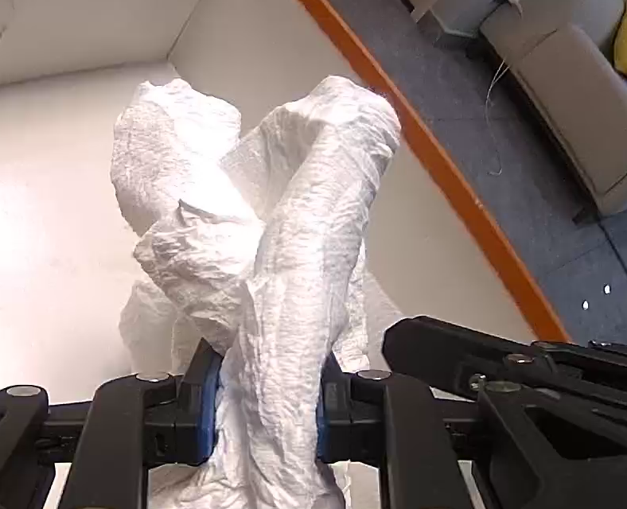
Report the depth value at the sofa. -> 2079mm.
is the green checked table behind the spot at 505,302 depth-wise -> Not in the image.
